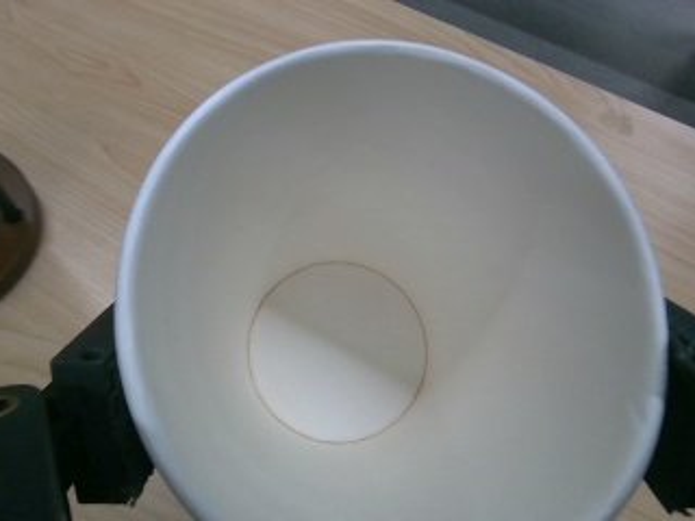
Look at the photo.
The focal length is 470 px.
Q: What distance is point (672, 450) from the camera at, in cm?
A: 6.9 centimetres
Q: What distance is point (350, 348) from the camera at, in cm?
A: 12.6 centimetres
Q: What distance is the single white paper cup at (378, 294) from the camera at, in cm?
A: 13.1 centimetres
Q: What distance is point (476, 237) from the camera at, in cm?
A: 9.5 centimetres
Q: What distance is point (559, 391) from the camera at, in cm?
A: 7.8 centimetres
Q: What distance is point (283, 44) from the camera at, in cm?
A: 32.1 centimetres
